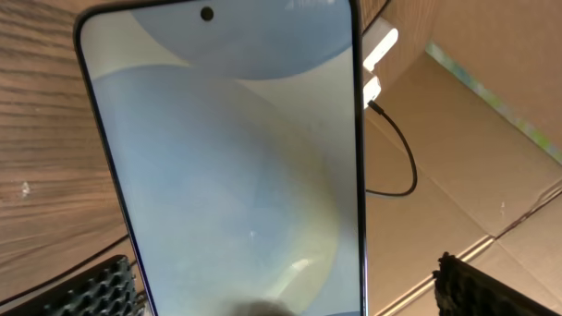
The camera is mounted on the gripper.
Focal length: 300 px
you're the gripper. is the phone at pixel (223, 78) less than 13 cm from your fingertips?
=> Yes.
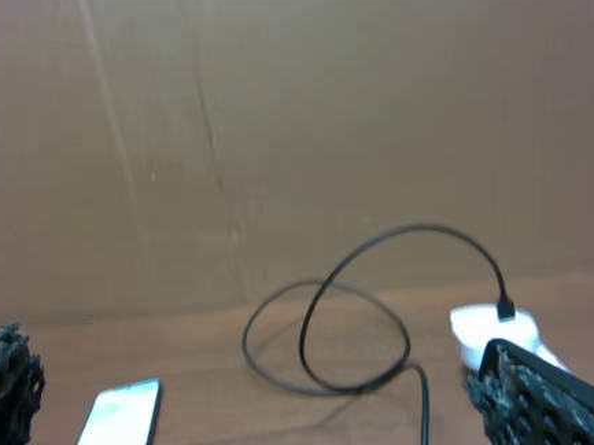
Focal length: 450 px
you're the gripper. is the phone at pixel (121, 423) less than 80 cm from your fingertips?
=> Yes.
